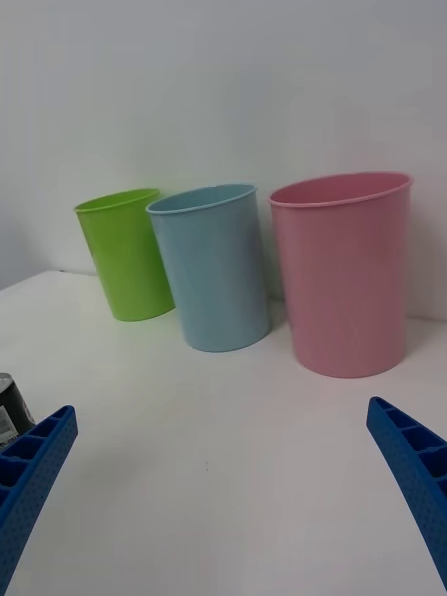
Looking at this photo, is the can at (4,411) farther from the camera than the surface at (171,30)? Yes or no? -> no
